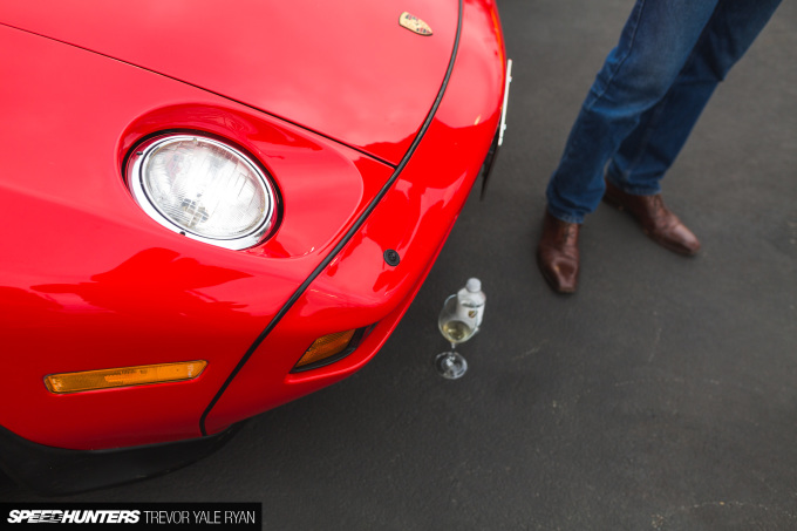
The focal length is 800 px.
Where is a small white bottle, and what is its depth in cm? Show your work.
Pixel: (471, 304)
Opposite edges: (471, 278), (474, 332)
Size in the image = sqrt((474 - 471)^2 + (332 - 278)^2) = 54 px
Real size: about 9.9 cm
Distance from the camera = focal length * real size / size in the image = 800 * 9.9 / 54 = 146.7 cm
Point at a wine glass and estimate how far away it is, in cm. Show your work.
Pixel: (454, 337)
Opposite edges: (451, 379), (454, 295)
Size in the image = sqrt((454 - 451)^2 + (379 - 295)^2) = 84 px
Real size: about 15.4 cm
Distance from the camera = focal length * real size / size in the image = 800 * 15.4 / 84 = 146.7 cm
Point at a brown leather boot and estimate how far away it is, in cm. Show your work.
Pixel: (654, 219)
Opposite edges: (606, 185), (699, 250)
Size in the image = sqrt((699 - 606)^2 + (250 - 185)^2) = 113 px
Real size: about 24.9 cm
Distance from the camera = focal length * real size / size in the image = 800 * 24.9 / 113 = 176.3 cm
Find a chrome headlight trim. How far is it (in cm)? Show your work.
Pixel: (182, 229)
Opposite edges: (128, 161), (273, 222)
Size in the image = sqrt((273 - 128)^2 + (222 - 161)^2) = 157 px
Real size: about 19.5 cm
Distance from the camera = focal length * real size / size in the image = 800 * 19.5 / 157 = 99.4 cm
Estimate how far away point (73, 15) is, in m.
1.03
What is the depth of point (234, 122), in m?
1.05
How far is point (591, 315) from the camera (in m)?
1.60
